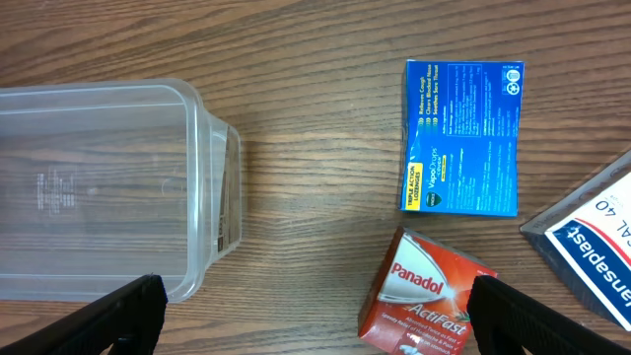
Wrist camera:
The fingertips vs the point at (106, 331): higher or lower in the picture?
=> The fingertips are higher in the picture.
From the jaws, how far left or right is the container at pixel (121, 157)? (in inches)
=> Approximately 7.2 inches to the left.
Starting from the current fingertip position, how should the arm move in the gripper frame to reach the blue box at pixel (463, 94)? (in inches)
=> About 4.3 inches to the right, 1.2 inches up and 6.4 inches forward.
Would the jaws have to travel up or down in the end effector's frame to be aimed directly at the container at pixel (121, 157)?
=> In the gripper's frame, the vertical direction toward the container at pixel (121, 157) is down.
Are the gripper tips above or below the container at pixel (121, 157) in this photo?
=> The gripper tips appear below the container at pixel (121, 157) in the photo.
